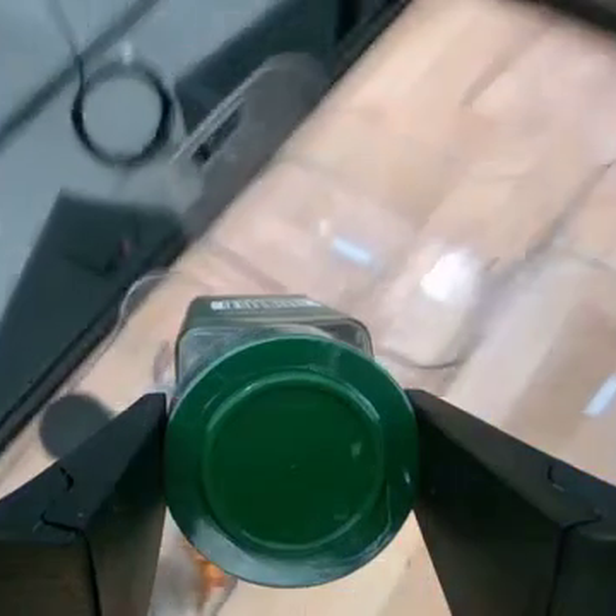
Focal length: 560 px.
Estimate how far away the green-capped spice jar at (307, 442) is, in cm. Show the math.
Physical size ≈ 4.1 cm
Endpoints: (165, 442), (416, 442)
Size in pixels = 416 − 165 = 251 px
Depth = focal length × physical size / size in pixels = 560 × 4.1 / 251 = 9.1 cm
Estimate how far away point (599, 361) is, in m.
0.43
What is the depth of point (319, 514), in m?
0.09
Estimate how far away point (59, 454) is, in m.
0.34
